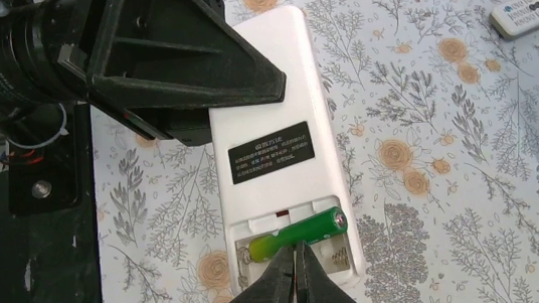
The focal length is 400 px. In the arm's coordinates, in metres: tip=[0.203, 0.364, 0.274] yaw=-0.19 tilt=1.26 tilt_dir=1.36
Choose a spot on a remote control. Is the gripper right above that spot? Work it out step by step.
Remote control: pixel (267, 187)
Going straight down, the gripper lands at: (295, 254)
Offset right in the picture: about -0.011 m
Offset up in the picture: about 0.027 m
Picture right, in the arm's axes = (cos(yaw), sin(yaw)) = (cos(-0.19), sin(-0.19)) = (0.982, -0.189)
Picture up, in the arm's axes = (-sin(yaw), cos(yaw)) = (0.189, 0.982)
Move = offset right * picture right + offset up * picture up = -0.011 * (0.982, -0.189) + 0.027 * (0.189, 0.982) = (-0.006, 0.029) m
Goal = tip + move = (0.203, 0.364) + (-0.006, 0.029) = (0.197, 0.393) m
Distance to move = sqrt((-0.006)^2 + 0.029^2) = 0.030 m
Lined up (within 0.02 m)? 0.030 >= 0.02, so no
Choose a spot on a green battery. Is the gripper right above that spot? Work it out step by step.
Green battery: pixel (301, 233)
Going straight down, the gripper lands at: (295, 254)
Offset right in the picture: about 0.003 m
Offset up in the picture: about 0.008 m
Picture right, in the arm's axes = (cos(yaw), sin(yaw)) = (cos(-0.19), sin(-0.19)) = (0.982, -0.189)
Picture up, in the arm's axes = (-sin(yaw), cos(yaw)) = (0.189, 0.982)
Move = offset right * picture right + offset up * picture up = 0.003 * (0.982, -0.189) + 0.008 * (0.189, 0.982) = (0.004, 0.007) m
Goal = tip + move = (0.203, 0.364) + (0.004, 0.007) = (0.207, 0.371) m
Distance to move = sqrt(0.004^2 + 0.007^2) = 0.008 m
Lined up (within 0.02 m)? 0.008 < 0.02, so yes
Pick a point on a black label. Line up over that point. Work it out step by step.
Black label: pixel (271, 152)
Going straight down, the gripper lands at: (295, 254)
Offset right in the picture: about -0.010 m
Offset up in the picture: about 0.042 m
Picture right, in the arm's axes = (cos(yaw), sin(yaw)) = (cos(-0.19), sin(-0.19)) = (0.982, -0.189)
Picture up, in the arm's axes = (-sin(yaw), cos(yaw)) = (0.189, 0.982)
Move = offset right * picture right + offset up * picture up = -0.010 * (0.982, -0.189) + 0.042 * (0.189, 0.982) = (-0.002, 0.043) m
Goal = tip + move = (0.203, 0.364) + (-0.002, 0.043) = (0.201, 0.407) m
Distance to move = sqrt((-0.002)^2 + 0.043^2) = 0.043 m
Already lined up (within 0.02 m)? 0.043 >= 0.02, so no
